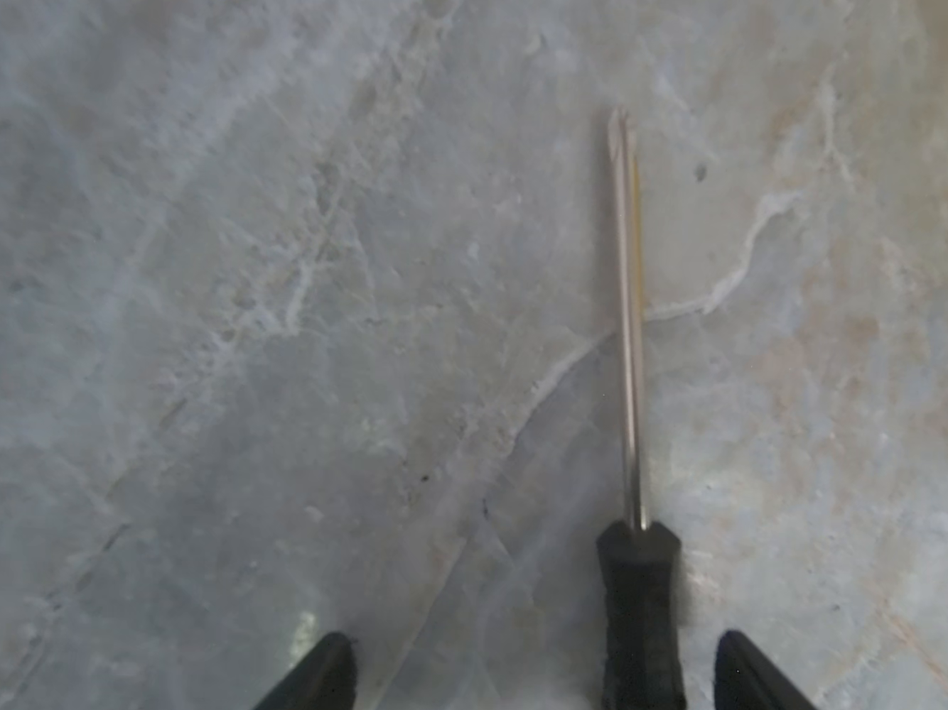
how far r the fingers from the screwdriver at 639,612 roughly 22 mm
